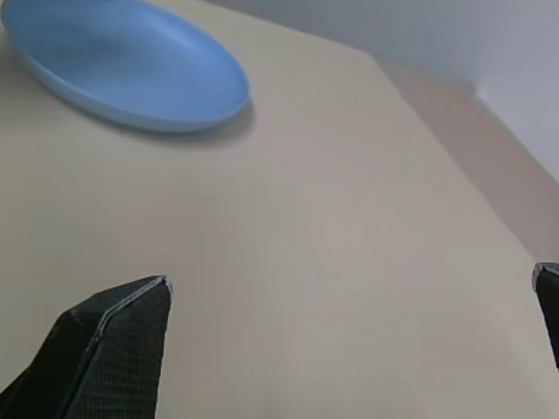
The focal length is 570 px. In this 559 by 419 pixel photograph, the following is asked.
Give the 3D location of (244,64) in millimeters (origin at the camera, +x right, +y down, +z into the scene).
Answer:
(-36, -149, 609)

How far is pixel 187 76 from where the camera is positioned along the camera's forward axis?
518 mm

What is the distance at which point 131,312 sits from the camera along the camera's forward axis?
83 mm

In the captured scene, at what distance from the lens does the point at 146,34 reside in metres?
0.543

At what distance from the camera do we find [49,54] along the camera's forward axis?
0.446 m

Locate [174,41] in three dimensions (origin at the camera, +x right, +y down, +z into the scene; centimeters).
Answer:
(-9.7, -15.6, 55.0)

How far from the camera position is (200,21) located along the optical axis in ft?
2.142

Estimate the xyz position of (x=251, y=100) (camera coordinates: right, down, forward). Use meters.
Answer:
(-0.026, -0.102, 0.552)

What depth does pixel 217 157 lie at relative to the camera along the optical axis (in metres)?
0.447

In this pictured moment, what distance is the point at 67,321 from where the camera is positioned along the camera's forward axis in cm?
7.5

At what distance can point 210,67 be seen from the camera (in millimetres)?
535

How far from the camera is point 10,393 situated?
64mm
